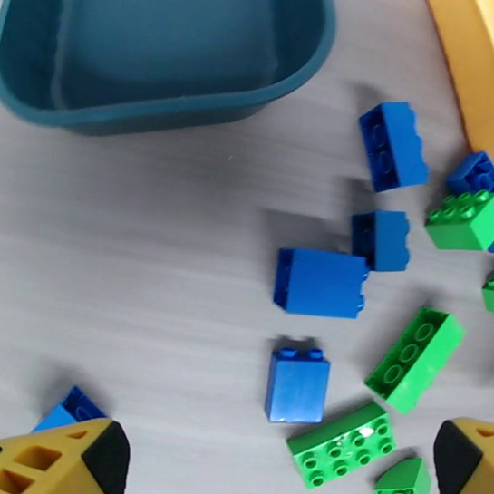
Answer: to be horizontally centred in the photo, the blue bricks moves left.
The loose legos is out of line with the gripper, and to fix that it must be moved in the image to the left.
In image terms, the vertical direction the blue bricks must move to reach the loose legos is down.
